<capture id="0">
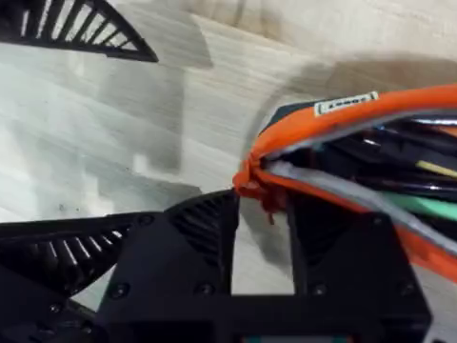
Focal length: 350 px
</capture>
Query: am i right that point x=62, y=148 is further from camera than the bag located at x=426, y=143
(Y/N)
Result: Y
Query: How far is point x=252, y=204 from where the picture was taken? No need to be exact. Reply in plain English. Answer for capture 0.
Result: Looks like 11 in.
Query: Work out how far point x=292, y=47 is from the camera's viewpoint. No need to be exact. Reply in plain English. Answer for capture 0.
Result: I'd say 10 in.
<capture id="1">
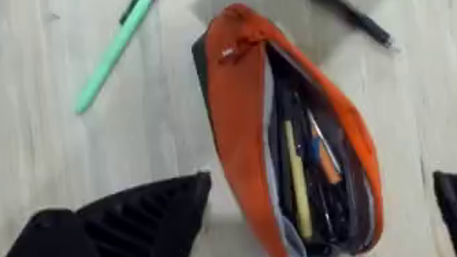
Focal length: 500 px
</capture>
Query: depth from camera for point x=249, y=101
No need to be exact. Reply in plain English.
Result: Maybe 15 in.
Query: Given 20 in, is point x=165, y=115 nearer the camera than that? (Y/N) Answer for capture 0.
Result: Y
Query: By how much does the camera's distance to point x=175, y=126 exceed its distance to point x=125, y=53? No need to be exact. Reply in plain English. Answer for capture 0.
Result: It's 4 in deeper.
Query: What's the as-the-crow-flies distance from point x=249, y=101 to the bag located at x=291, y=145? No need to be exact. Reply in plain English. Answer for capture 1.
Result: That's roughly 2 in.
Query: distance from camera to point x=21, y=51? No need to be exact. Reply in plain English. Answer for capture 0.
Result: Close to 13 in.
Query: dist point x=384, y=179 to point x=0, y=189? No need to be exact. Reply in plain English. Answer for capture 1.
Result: Roughly 13 in in a straight line.
